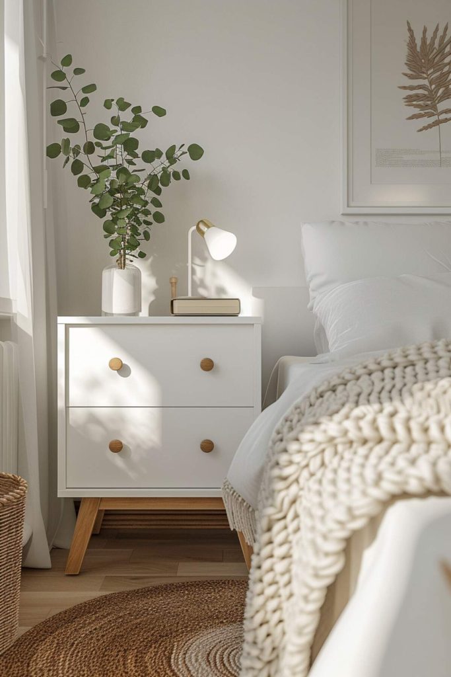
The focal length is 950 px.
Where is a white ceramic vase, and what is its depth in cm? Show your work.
Location: (121, 290)
Edges: (121, 314), (127, 263)
Size in the image = √((127 - 121)² + (314 - 263)²) = 51 px
Actual size ≈ 13.3 cm
Distance = focal length · actual size / size in the image = 950 · 13.3 / 51 = 247.7 cm
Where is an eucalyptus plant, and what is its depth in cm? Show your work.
Location: (115, 162)
Edges: (63, 58), (144, 257)
Size in the image = √((144 - 63)² + (257 - 58)²) = 215 px
Actual size ≈ 56.8 cm
Distance = focal length · actual size / size in the image = 950 · 56.8 / 215 = 251.0 cm
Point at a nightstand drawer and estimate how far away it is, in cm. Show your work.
Location: (152, 446)
Edges: (67, 451), (240, 441)
Size in the image = √((240 - 67)² + (451 - 441)²) = 173 px
Actual size ≈ 42.0 cm
Distance = focal length · actual size / size in the image = 950 · 42.0 / 173 = 230.6 cm
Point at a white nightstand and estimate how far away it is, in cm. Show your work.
Location: (151, 412)
Edges: (66, 572), (238, 317)
Size in the image = √((238 - 66)² + (572 - 317)²) = 308 px
Actual size ≈ 74.9 cm
Distance = focal length · actual size / size in the image = 950 · 74.9 / 308 = 231.0 cm
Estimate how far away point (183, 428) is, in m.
2.32
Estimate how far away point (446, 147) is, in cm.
277.3
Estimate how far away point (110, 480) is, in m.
2.31
